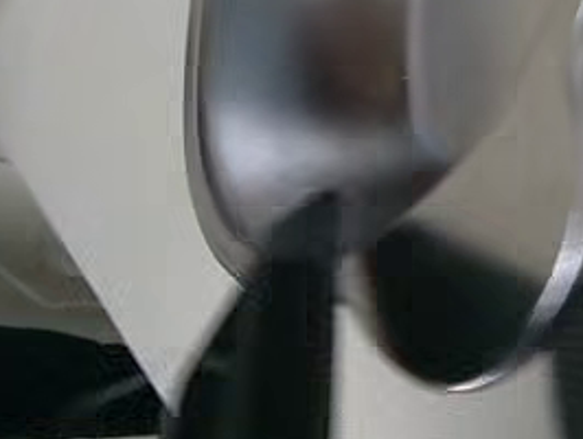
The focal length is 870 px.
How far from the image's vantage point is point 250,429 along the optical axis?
0.252 ft

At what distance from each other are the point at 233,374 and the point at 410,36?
0.113m

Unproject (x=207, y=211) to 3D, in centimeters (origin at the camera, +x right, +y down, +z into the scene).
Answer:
(-1.6, -0.2, 16.6)

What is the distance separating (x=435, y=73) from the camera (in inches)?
6.68

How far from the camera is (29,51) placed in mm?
418

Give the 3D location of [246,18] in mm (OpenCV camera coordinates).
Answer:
(-9, -43, 184)

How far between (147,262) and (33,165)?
0.399 ft

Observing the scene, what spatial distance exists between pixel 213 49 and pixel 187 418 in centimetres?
11.5

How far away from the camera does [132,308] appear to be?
0.308 metres

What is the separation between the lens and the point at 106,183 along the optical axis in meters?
0.335

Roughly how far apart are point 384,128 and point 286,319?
0.094m

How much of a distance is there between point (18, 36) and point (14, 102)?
34 millimetres

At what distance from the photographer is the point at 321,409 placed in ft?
0.259

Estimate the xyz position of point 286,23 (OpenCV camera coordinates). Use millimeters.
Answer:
(-1, -42, 184)

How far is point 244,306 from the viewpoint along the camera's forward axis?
88 millimetres

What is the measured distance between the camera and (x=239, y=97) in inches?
6.97

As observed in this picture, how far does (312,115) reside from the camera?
0.576 ft
